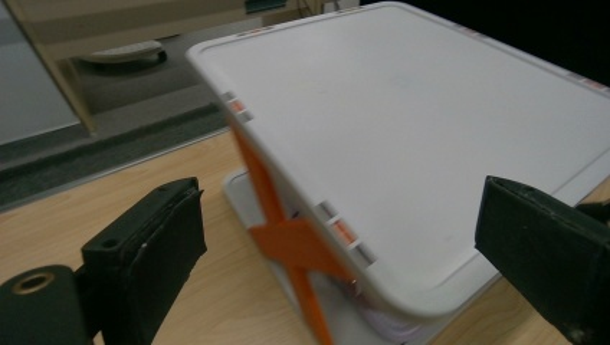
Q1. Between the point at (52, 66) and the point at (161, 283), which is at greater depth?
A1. The point at (52, 66).

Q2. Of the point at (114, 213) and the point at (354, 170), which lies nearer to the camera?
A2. The point at (354, 170).

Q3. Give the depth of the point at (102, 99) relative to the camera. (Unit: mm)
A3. 1504 millimetres.

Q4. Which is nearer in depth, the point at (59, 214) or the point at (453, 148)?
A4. The point at (453, 148).

